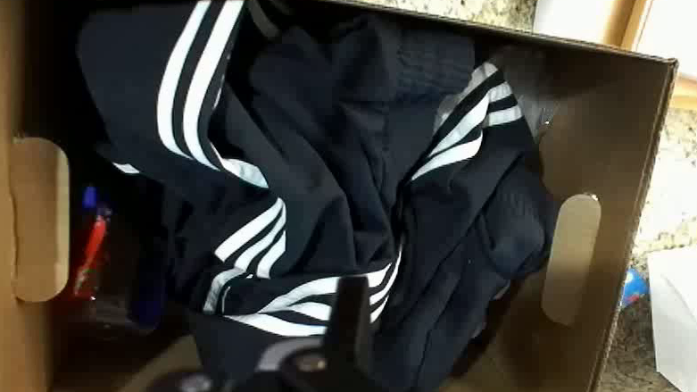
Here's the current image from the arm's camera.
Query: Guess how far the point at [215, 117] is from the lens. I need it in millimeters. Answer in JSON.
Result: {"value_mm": 384}
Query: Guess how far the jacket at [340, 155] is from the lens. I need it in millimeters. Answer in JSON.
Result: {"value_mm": 398}
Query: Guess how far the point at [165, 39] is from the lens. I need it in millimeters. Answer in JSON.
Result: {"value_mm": 376}
